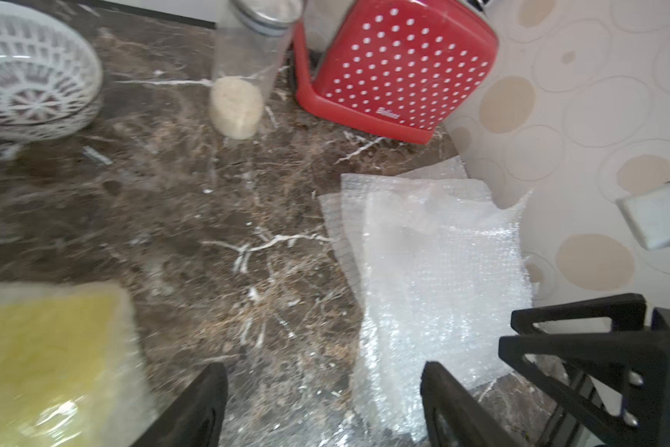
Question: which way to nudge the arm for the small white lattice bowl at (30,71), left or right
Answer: left

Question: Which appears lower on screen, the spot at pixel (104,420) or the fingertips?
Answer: the spot at pixel (104,420)

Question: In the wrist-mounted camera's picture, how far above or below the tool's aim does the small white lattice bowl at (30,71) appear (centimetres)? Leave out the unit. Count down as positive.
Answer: -10.3

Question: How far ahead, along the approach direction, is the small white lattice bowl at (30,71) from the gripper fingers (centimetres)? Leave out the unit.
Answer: 21.0

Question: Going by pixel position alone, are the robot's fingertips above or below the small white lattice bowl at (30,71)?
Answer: below

